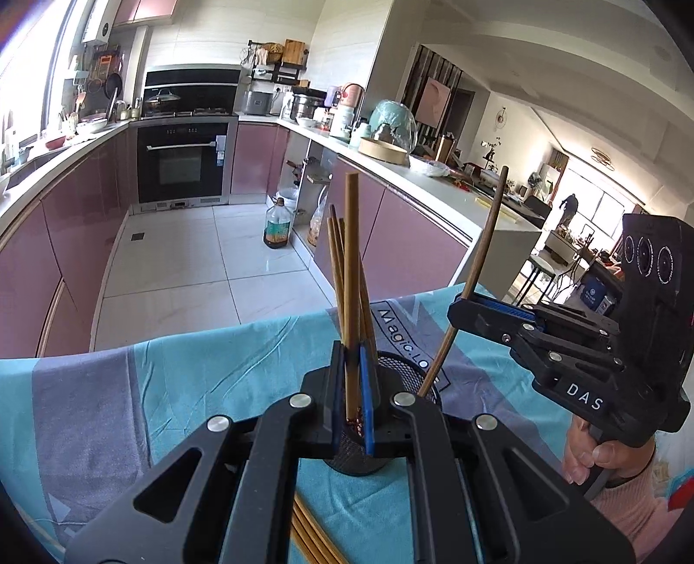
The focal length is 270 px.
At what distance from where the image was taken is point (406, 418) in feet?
0.240

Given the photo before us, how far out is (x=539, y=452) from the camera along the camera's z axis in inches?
9.66

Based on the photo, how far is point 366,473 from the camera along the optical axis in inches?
8.25

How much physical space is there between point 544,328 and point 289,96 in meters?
2.347

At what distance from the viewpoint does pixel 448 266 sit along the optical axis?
769mm

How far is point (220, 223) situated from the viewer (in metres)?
1.863

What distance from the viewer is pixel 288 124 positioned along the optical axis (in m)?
1.649

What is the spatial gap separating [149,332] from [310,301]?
2.926 feet

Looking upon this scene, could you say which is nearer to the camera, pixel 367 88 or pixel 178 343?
pixel 178 343

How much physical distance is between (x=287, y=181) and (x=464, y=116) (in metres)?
3.417

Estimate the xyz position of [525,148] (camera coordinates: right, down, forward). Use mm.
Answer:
(3821, -2852, 4352)

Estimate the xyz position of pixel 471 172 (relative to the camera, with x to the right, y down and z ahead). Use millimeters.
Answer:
(1228, -1085, 2346)

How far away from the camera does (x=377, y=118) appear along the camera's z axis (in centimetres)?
143.3

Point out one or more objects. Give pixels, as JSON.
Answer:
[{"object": "black mesh holder", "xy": [394, 366]}, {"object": "upright chopstick", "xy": [350, 278]}, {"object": "slanted chopstick", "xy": [482, 260]}]

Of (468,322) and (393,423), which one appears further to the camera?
(468,322)

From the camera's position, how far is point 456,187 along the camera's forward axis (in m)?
1.036

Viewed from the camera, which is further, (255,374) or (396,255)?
(396,255)

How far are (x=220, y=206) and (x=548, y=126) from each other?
611.7 cm
